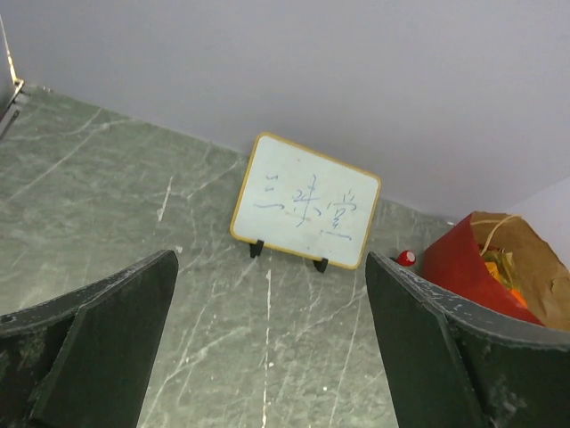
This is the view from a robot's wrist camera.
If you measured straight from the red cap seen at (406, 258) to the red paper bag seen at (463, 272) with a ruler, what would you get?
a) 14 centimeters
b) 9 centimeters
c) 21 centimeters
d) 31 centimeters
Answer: a
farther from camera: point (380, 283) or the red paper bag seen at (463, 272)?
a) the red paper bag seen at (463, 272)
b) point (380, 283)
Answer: a
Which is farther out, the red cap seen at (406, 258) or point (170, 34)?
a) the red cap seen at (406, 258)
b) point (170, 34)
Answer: a
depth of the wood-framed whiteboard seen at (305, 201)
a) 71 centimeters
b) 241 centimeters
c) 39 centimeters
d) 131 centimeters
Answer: a
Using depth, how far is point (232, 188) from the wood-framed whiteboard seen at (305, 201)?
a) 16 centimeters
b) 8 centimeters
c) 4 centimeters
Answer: a
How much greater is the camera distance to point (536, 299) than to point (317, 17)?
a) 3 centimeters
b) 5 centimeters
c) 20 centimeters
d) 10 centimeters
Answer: c
